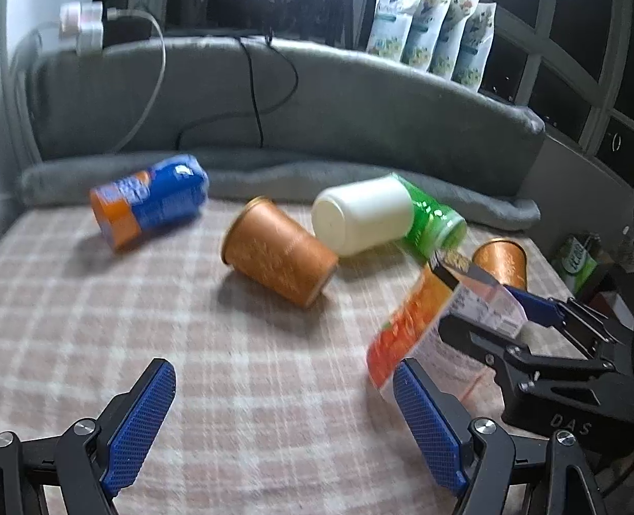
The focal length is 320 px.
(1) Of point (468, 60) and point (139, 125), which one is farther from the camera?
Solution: point (468, 60)
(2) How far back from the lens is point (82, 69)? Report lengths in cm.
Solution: about 25.9cm
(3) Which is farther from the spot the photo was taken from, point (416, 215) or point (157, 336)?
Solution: point (416, 215)
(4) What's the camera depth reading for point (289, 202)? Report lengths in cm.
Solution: about 39.4cm
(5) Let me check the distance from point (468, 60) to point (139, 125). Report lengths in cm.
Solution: about 61.1cm
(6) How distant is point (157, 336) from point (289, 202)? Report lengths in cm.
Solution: about 23.7cm
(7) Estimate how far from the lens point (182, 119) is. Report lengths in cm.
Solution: about 34.5cm
